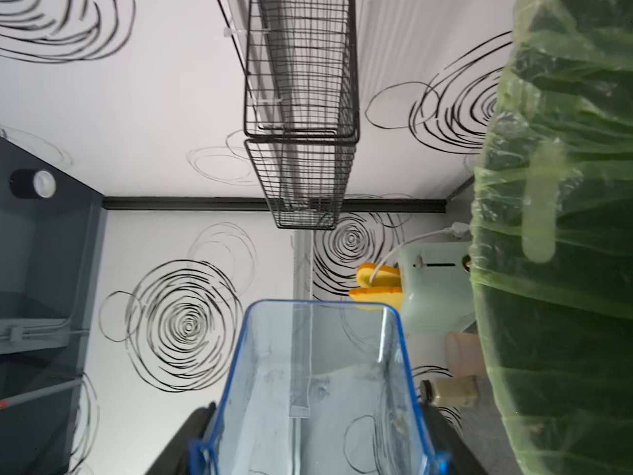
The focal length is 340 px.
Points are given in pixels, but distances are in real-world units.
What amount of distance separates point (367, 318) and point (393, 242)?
2.781 ft

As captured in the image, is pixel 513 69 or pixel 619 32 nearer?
pixel 619 32

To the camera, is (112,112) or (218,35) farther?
(112,112)

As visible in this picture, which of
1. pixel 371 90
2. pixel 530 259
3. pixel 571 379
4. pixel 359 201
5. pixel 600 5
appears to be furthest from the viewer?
pixel 359 201

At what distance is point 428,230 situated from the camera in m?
0.941

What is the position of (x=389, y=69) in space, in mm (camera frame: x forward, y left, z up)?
(459, -100, 215)

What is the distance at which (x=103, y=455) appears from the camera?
33.07 inches

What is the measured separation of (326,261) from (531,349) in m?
0.770

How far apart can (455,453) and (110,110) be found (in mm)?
641

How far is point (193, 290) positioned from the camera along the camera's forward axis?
3.015ft

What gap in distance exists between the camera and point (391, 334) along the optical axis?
11.0cm

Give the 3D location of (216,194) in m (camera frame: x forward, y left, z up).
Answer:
(0.929, 0.275, 0.110)

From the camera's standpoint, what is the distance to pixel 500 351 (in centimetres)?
16.7

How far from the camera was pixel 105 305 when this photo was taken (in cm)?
91.0

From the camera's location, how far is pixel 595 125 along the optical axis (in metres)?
0.156

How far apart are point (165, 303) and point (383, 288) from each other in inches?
22.92

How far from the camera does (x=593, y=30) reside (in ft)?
0.430

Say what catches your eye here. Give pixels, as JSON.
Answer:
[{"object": "clear blue pencil sharpener tray", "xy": [313, 399]}]
